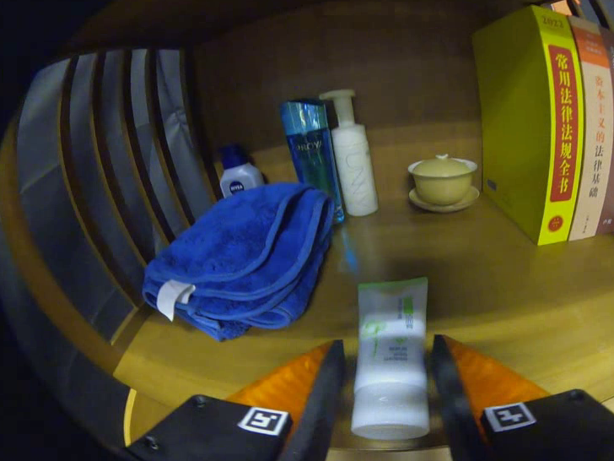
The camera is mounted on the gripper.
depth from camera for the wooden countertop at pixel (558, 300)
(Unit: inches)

5.2 inches, roughly.

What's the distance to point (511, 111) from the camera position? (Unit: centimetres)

That's 19.9 centimetres.

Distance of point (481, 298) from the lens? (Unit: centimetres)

Estimated at 16.9 centimetres.

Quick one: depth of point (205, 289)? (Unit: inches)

The depth is 8.3 inches.

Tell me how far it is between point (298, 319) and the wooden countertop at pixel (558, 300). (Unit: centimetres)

Somewhere around 20.7 centimetres.

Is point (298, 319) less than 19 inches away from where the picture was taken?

yes

